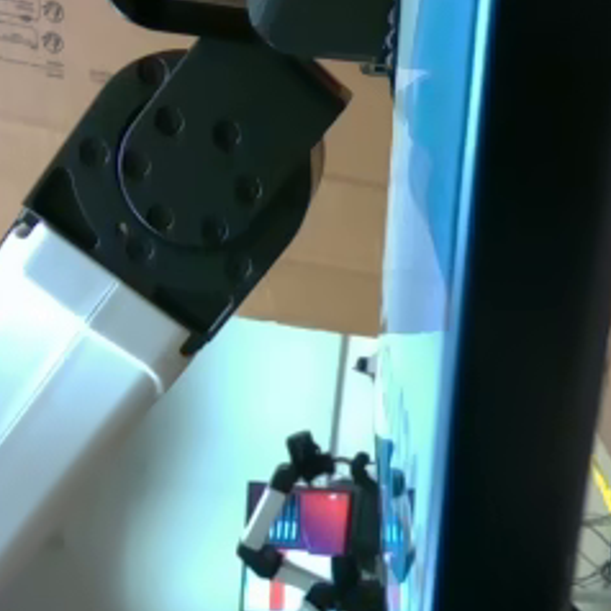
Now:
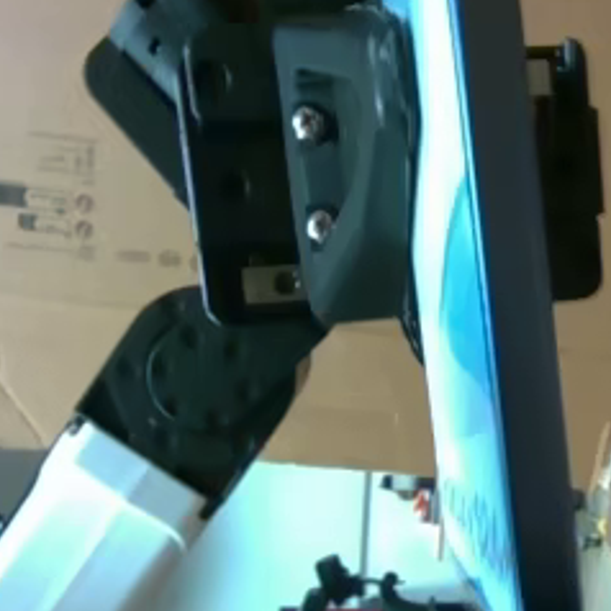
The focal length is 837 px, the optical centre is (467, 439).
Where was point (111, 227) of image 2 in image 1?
[81, 42]
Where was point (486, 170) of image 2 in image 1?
moved
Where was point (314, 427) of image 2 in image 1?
[299, 282]
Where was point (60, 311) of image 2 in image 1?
[25, 134]
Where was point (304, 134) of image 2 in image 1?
out of view
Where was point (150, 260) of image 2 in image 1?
hidden
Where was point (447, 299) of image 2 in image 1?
moved
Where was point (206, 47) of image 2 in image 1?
moved
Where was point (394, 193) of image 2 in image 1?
out of view
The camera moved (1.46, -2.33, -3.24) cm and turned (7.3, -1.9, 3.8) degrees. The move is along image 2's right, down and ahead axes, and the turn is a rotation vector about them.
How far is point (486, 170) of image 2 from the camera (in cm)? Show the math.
Match in image 1: it moved, so can't triangulate
Depth by eye ≈ 8.6 cm
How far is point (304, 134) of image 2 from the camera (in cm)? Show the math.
Match in image 1: out of view, so can't triangulate
Depth by eye ≈ 17.5 cm
